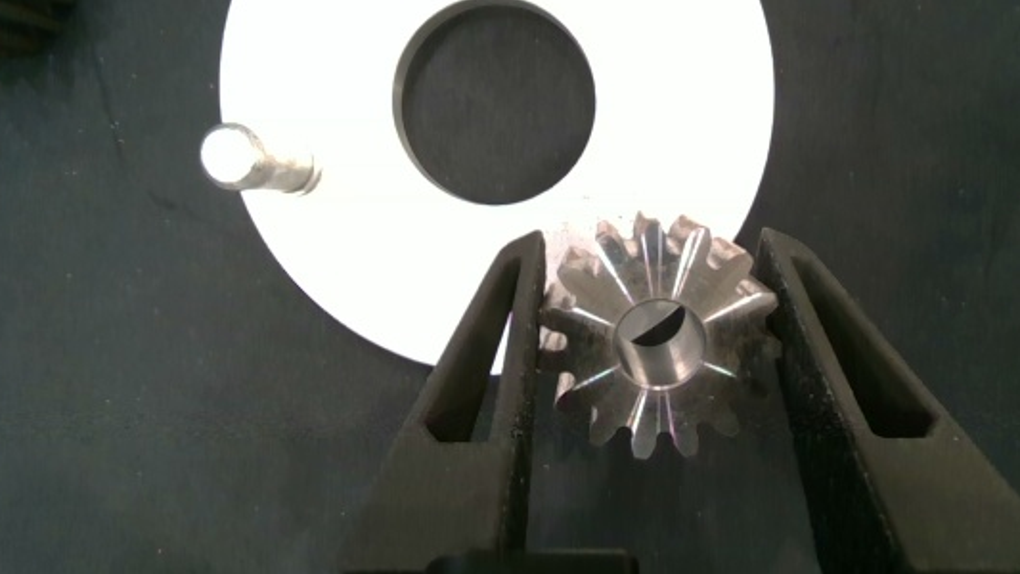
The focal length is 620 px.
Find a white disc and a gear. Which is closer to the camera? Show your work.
White disc: at (385, 243), depth ≈ 15.9 cm
Gear: at (657, 374), depth ≈ 10.5 cm
Compare the depths: 10.5 < 15.9
Closer: gear
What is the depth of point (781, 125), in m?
0.159
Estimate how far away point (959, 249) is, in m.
0.162
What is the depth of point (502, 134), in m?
0.161
